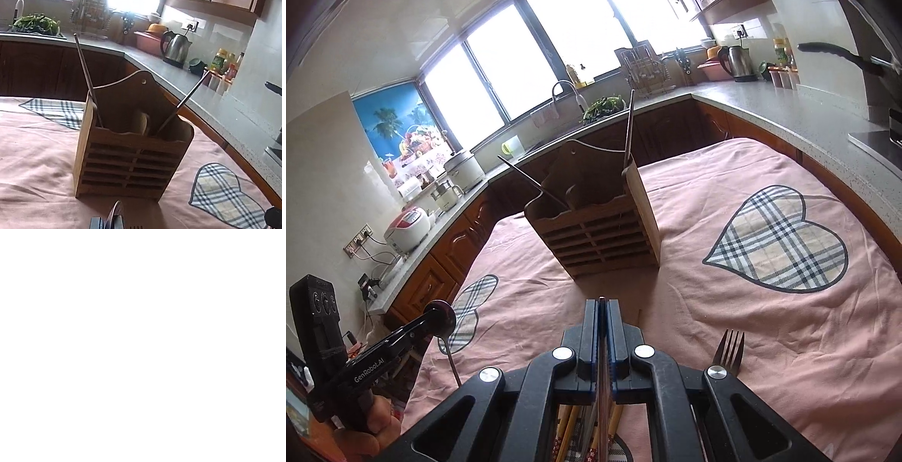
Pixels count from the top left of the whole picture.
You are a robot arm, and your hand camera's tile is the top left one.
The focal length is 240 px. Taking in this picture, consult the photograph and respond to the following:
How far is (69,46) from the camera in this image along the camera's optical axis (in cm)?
124.4

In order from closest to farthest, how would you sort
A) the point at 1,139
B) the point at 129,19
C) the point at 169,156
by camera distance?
the point at 169,156 → the point at 1,139 → the point at 129,19

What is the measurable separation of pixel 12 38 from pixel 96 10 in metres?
0.69

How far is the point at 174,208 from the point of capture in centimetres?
36.5

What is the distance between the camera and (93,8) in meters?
1.54

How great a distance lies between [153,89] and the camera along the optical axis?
1.142 ft

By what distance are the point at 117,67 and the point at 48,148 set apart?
1073 mm

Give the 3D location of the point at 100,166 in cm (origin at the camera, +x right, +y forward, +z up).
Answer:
(-5.3, 30.3, -6.7)

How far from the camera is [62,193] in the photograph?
0.31 m

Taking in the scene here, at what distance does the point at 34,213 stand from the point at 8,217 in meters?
0.04

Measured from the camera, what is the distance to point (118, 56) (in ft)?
4.51

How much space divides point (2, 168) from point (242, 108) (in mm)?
968

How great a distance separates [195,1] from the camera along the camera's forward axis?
53.08 inches

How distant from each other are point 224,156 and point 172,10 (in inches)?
68.33

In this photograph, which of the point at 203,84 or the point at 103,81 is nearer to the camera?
the point at 203,84

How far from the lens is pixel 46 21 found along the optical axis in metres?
1.36

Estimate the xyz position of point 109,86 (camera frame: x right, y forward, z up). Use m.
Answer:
(-0.043, 0.324, 0.038)

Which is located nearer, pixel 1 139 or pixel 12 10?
pixel 1 139

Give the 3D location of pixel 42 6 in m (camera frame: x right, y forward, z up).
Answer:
(-0.676, 1.528, 0.838)

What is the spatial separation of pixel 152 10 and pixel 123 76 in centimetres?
106.6

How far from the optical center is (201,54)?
62.90 inches

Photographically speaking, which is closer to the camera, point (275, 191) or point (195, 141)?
point (275, 191)

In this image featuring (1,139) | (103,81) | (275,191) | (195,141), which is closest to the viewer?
(1,139)
